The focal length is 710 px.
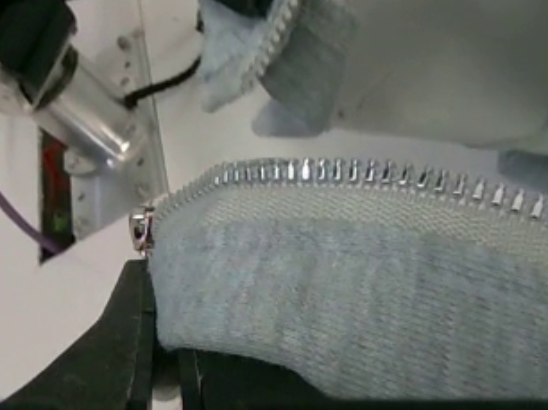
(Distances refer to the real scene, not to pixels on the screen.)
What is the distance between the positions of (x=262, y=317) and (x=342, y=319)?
0.033ft

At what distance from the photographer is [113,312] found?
113 millimetres

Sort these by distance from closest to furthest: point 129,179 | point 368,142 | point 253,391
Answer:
point 253,391 < point 368,142 < point 129,179

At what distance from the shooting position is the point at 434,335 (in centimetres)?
8.4

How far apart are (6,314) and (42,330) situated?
4.9cm

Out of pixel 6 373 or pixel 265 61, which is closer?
pixel 265 61

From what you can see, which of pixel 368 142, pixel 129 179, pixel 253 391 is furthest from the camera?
pixel 129 179

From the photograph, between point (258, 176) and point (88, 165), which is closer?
point (258, 176)

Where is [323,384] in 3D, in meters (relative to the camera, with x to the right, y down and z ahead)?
(0.005, 0.021, 0.085)

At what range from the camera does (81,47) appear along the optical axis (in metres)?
0.672

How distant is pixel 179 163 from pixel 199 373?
44.9 cm

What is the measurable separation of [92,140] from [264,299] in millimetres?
487

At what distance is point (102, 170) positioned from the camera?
560 mm

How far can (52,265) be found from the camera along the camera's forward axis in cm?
54.1

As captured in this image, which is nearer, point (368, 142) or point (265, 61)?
point (265, 61)

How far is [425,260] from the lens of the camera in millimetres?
87

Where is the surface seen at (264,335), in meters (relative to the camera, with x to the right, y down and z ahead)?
(-0.001, 0.016, 0.089)

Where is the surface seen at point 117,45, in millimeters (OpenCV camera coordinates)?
(-147, -150, 644)

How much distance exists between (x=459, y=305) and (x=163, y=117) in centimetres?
50.3

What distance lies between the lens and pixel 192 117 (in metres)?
0.550

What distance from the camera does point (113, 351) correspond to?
0.312 ft

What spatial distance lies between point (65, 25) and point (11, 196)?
19.2cm

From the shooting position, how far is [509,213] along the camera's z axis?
8.9 centimetres
